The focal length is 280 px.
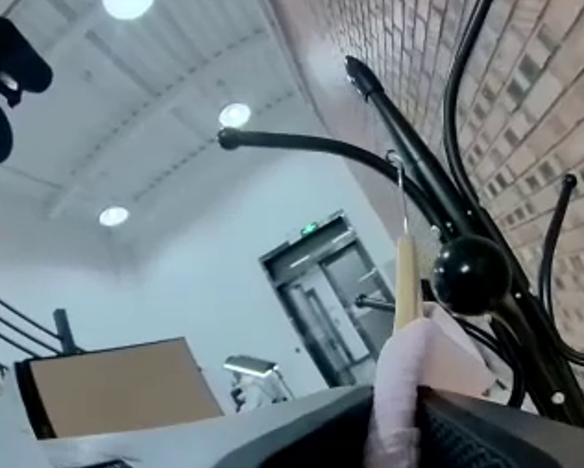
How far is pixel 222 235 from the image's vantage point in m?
6.190

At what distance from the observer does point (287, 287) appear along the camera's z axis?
592.1 centimetres

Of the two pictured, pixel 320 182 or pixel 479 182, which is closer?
pixel 479 182

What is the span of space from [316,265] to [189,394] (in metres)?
4.587

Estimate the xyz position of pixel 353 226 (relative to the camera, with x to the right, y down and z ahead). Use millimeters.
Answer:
(1234, -154, 5577)

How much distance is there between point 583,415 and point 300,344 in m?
5.694

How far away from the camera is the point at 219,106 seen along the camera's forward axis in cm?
581.1

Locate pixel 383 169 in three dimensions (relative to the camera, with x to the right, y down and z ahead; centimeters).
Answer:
(8.4, -6.3, 25.1)

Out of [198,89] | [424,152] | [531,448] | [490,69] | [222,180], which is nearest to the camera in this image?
[531,448]

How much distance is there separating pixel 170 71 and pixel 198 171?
2246 mm

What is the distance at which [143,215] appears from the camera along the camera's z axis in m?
6.730

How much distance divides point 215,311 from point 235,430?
6.200m

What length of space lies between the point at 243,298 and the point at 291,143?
5.819m

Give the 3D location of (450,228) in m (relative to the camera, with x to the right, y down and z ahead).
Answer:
(0.144, -0.006, 0.227)

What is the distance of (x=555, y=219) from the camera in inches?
8.95

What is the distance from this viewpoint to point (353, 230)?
563.1cm

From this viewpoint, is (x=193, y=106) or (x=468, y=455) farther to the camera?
(x=193, y=106)

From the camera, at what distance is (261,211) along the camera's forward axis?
6090 mm

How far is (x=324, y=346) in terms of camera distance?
5.580 metres

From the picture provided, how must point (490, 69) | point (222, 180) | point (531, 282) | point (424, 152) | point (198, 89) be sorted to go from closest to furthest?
point (424, 152) → point (490, 69) → point (531, 282) → point (198, 89) → point (222, 180)

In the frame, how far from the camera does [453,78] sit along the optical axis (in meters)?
0.208

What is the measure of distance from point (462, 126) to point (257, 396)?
3729 mm

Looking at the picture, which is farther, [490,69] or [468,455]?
[490,69]
